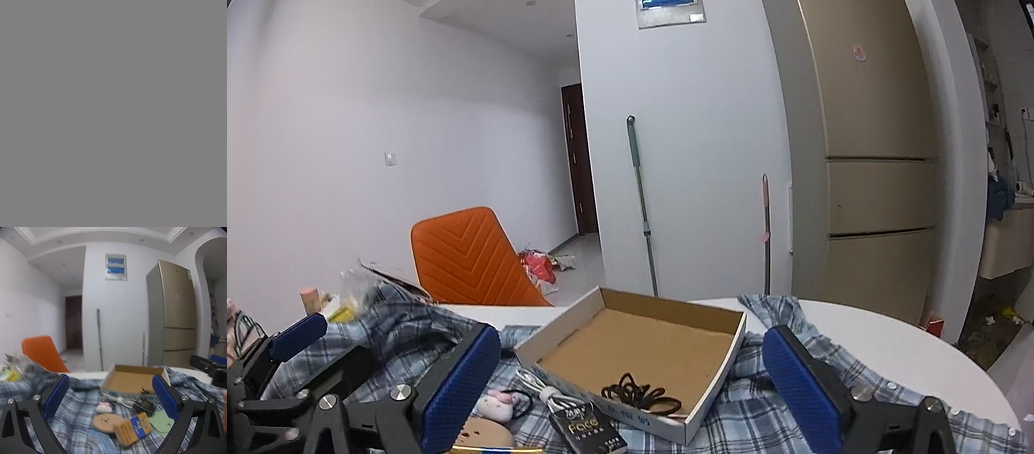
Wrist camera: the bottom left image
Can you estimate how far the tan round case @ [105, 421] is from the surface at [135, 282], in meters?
1.655
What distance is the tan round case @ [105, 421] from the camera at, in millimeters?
202
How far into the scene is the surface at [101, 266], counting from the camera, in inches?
53.0
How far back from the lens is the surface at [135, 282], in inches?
56.0
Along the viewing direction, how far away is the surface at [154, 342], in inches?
53.0
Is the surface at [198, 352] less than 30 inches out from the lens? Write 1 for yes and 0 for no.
0
